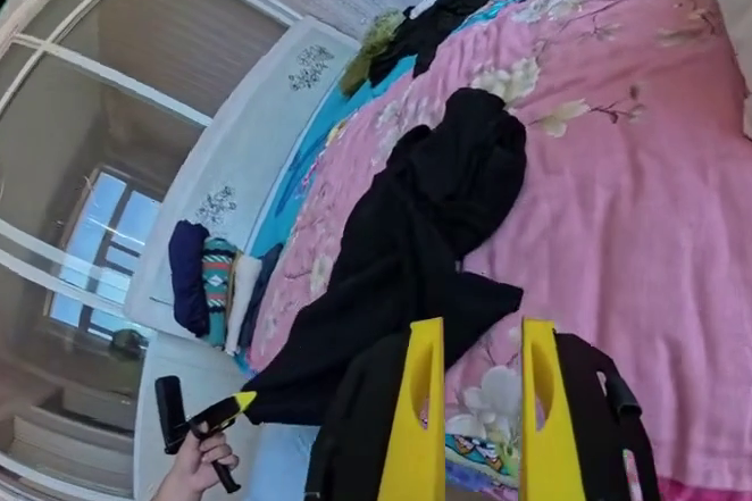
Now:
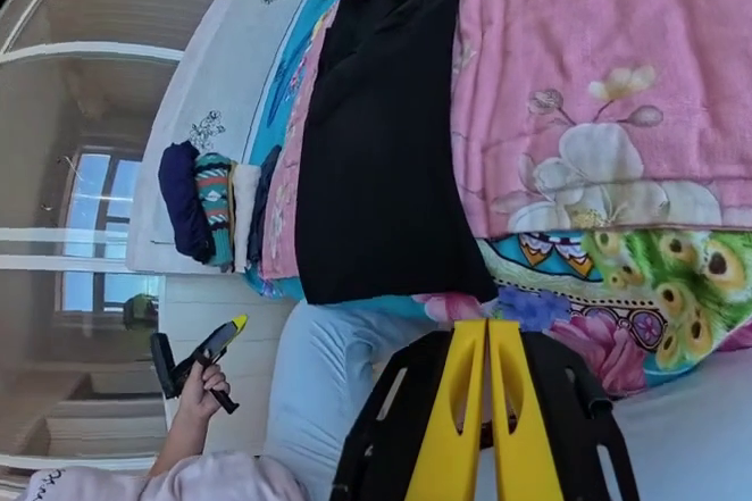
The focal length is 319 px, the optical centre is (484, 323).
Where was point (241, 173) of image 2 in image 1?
[244, 263]
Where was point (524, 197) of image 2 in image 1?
[456, 407]
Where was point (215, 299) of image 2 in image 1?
[203, 366]
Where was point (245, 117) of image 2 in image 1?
[256, 201]
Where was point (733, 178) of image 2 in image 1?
hidden
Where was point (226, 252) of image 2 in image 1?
[219, 334]
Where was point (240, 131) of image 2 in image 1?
[249, 213]
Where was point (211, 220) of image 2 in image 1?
[210, 303]
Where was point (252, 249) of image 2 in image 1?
[243, 336]
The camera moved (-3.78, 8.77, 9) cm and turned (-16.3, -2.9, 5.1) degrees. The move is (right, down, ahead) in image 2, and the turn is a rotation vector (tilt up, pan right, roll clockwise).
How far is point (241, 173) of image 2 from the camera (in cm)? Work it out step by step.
Same point in image 1: (244, 263)
Lens distortion: too large to triangulate
Depth by eye ≈ 75.3 cm
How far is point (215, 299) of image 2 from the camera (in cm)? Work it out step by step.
Same point in image 1: (203, 366)
Lens distortion: too large to triangulate
Depth by eye ≈ 121.9 cm
